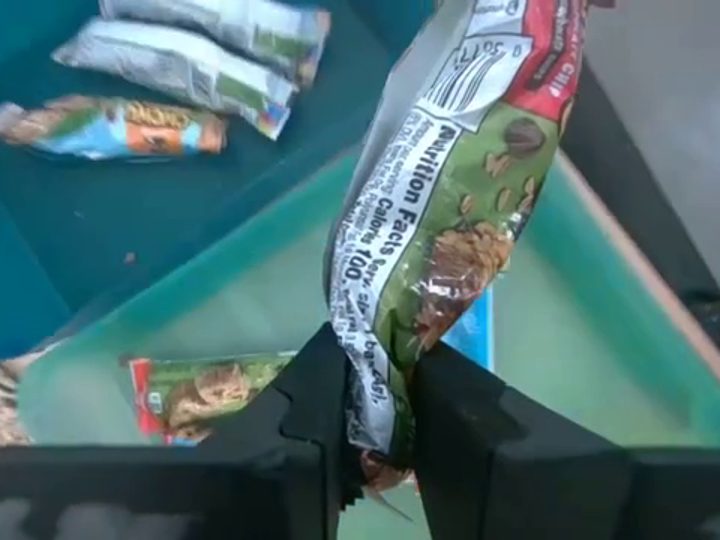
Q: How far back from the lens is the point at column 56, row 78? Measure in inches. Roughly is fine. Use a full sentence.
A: Seen from the camera, the point at column 56, row 78 lies at a depth of 10 in.
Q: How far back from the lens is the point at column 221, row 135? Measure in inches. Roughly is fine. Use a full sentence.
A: Seen from the camera, the point at column 221, row 135 lies at a depth of 10 in.
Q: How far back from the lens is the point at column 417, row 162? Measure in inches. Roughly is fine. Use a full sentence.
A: Seen from the camera, the point at column 417, row 162 lies at a depth of 3 in.
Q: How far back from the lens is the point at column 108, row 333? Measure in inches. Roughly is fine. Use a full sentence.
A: Seen from the camera, the point at column 108, row 333 lies at a depth of 10 in.
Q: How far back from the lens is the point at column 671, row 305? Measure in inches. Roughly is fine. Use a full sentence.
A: Seen from the camera, the point at column 671, row 305 lies at a depth of 10 in.
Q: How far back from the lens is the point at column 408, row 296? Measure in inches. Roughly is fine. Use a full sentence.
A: Seen from the camera, the point at column 408, row 296 lies at a depth of 3 in.
